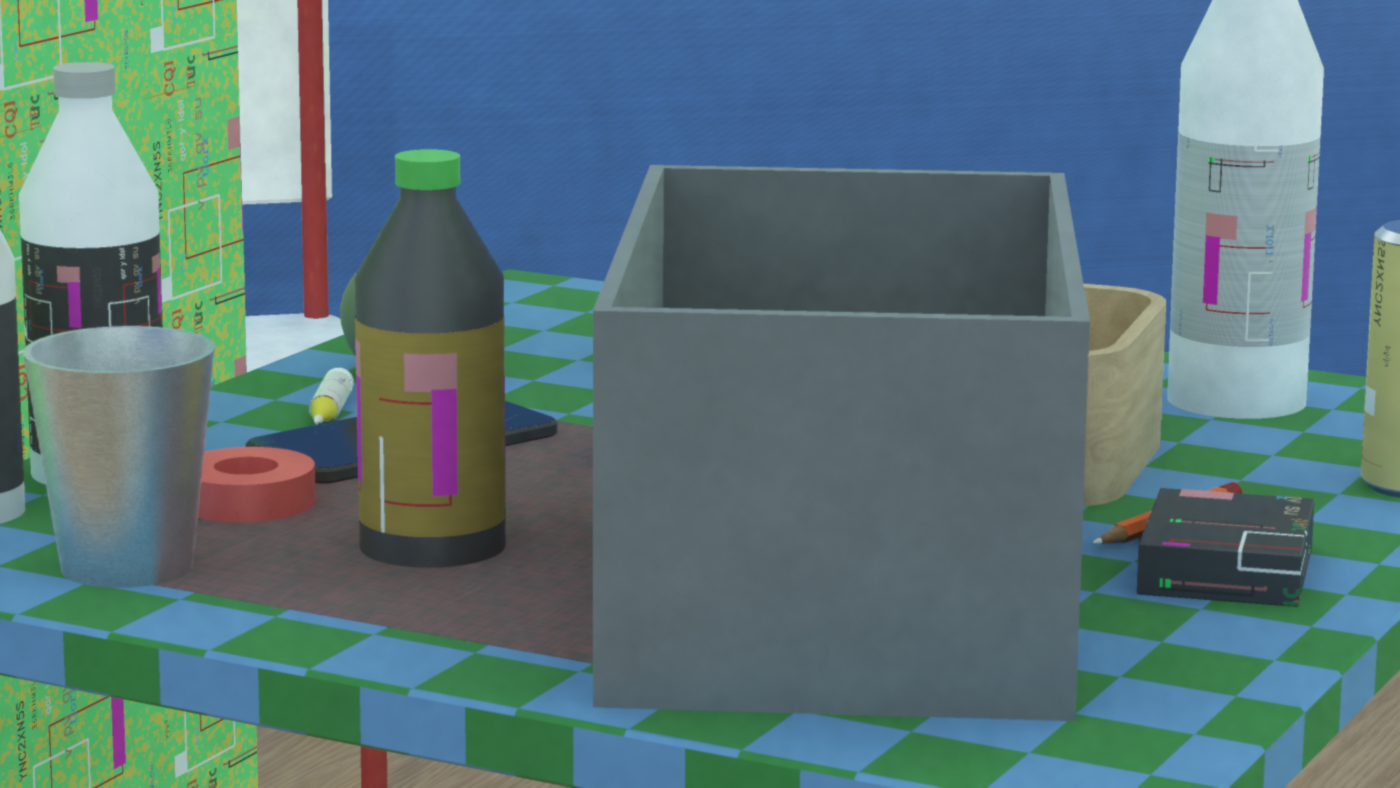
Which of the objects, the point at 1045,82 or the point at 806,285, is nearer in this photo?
the point at 806,285

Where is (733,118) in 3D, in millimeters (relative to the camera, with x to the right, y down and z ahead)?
(42, -344, 4449)

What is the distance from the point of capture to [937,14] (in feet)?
14.692

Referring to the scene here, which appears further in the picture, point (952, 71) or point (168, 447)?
point (952, 71)

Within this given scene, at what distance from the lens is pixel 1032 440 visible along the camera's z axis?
1.443 m

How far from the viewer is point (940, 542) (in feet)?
4.779

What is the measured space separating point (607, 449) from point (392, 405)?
0.221m

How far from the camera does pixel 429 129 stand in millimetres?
4359

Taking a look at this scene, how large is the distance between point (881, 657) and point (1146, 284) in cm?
321.9

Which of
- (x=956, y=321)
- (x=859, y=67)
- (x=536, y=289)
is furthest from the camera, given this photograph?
(x=859, y=67)

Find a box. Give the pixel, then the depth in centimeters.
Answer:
(1226, 547), 162.3 centimeters

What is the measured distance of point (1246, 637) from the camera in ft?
5.178

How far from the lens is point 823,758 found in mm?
1430

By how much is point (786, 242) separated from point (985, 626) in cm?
32.2

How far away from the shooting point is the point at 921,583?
1.462 m

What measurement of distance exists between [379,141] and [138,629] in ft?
9.199

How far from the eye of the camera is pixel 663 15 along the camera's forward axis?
4394mm

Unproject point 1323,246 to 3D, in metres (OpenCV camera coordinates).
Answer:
(0.820, -0.194, 4.687)
